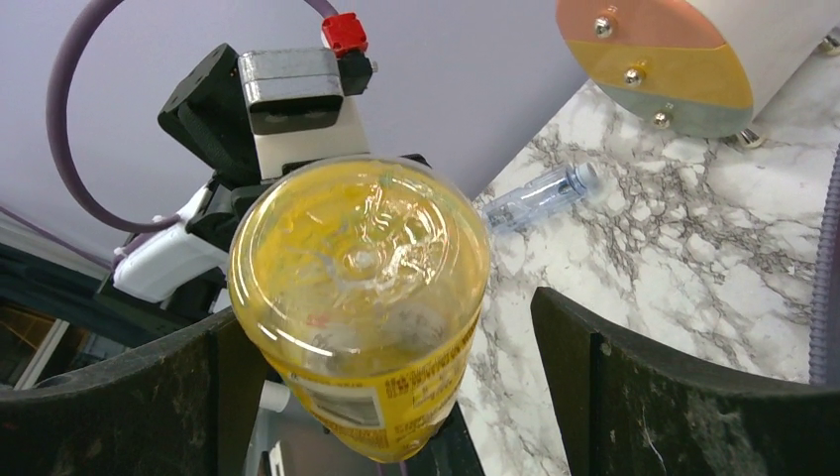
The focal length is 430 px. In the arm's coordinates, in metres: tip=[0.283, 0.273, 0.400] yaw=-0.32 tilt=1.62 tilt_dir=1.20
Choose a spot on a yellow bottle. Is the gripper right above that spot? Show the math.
Yellow bottle: pixel (360, 250)
Going straight down, the gripper lands at: (403, 293)
Offset right in the picture: about 0.023 m (measured in the arm's xy plane; from this camera angle, the point appears left of the landing spot)
Offset up in the picture: about -0.018 m (measured in the arm's xy plane; from this camera angle, the point appears above the landing spot)
Picture right, in the arm's axes = (cos(yaw), sin(yaw)) = (cos(-0.32), sin(-0.32)) = (0.949, -0.315)
Picture up, in the arm's axes = (-sin(yaw), cos(yaw)) = (0.315, 0.949)
Move = offset right * picture right + offset up * picture up = 0.023 * (0.949, -0.315) + (-0.018) * (0.315, 0.949) = (0.016, -0.024) m
New position = tip + move = (0.283, 0.273) + (0.016, -0.024) = (0.299, 0.249) m
Distance to move = sqrt(0.016^2 + (-0.024)^2) = 0.029 m
Lined up (within 0.02 m)? 0.029 >= 0.02, so no
